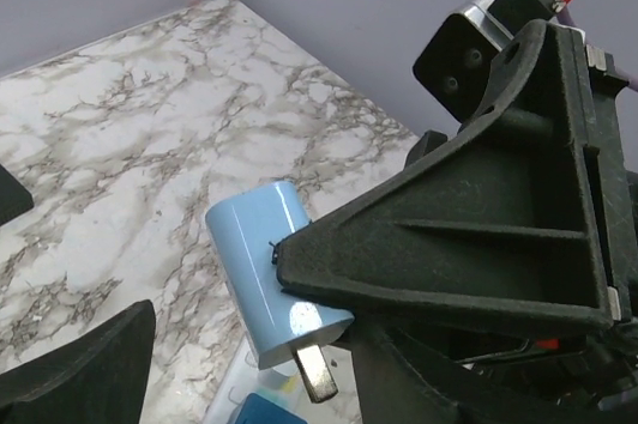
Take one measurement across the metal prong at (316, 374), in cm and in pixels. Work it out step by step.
Actual span ≈ 1.4 cm
Edge pixels: (305, 348), (326, 399)
Span in pixels = √((326 - 305)² + (399 - 348)²) = 55 px
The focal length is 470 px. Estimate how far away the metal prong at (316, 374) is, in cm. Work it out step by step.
Depth = focal length · actual span / span in pixels = 470 · 1.4 / 55 = 12.0 cm
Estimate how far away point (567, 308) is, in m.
0.111
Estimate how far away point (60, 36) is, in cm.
66.5
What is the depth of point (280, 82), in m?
0.786
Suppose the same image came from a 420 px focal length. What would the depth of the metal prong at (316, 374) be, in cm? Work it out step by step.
Depth = focal length · actual span / span in pixels = 420 · 1.4 / 55 = 10.7 cm
